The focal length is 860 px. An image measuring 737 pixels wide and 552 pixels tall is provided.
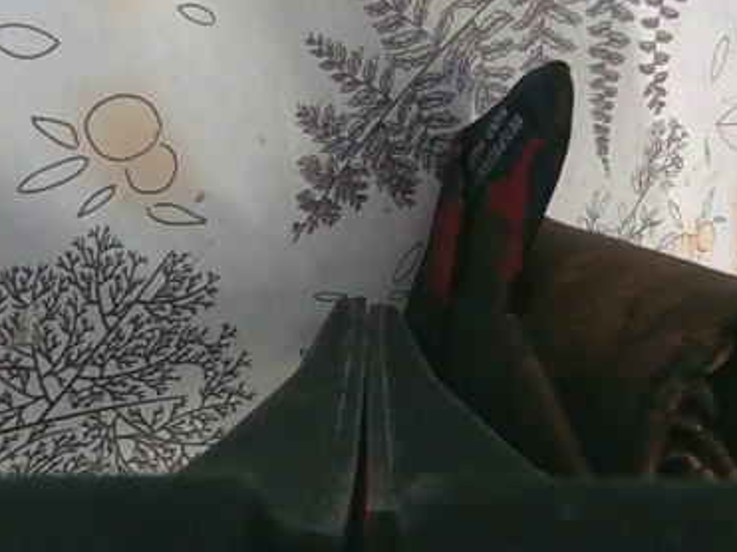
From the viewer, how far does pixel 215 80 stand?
0.13 metres

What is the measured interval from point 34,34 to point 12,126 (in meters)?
0.01

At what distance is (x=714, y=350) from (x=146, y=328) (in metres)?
0.08

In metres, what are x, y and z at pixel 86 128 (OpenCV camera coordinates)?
(-0.040, -0.021, 0.119)

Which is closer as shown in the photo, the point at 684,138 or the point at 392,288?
the point at 392,288

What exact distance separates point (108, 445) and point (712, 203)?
0.535ft

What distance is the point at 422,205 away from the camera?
160mm

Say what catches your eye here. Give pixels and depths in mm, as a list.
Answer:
- small label (505, 143): 144 mm

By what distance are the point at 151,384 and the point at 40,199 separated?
33 millimetres

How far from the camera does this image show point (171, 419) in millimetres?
137

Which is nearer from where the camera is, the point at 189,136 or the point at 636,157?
the point at 189,136

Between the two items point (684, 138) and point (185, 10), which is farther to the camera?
point (684, 138)

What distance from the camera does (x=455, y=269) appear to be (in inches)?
5.74

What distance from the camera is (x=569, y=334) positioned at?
0.13m

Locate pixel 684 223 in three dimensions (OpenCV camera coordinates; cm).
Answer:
(8.0, -1.3, 21.4)

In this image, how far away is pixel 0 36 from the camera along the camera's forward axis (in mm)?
110

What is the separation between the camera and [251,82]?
0.437 ft

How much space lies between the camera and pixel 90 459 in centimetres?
13.0
